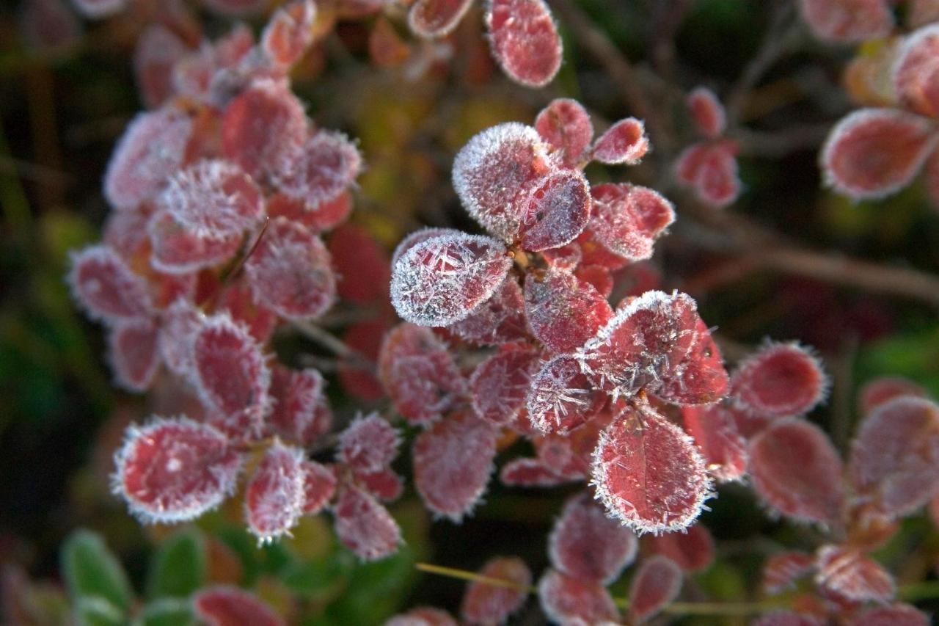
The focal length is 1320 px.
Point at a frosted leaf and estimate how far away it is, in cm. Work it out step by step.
Pixel: (174, 470)
Endpoints: (111, 478), (240, 461)
Size in pixels = √((240 − 111)² + (478 − 461)²) = 130 px
Physical size ≈ 1.6 cm
Distance = focal length × physical size ÷ size in pixels = 1320 × 1.6 ÷ 130 = 16.2 cm
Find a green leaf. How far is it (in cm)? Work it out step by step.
Pixel: (94, 571)
Endpoints: (67, 539), (126, 610)
Size in pixels = √((126 − 67)² + (610 − 539)²) = 92 px
Physical size ≈ 1.5 cm
Distance = focal length × physical size ÷ size in pixels = 1320 × 1.5 ÷ 92 = 21.5 cm
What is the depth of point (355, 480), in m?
0.172
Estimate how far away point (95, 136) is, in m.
0.280
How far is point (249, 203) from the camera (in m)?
0.173
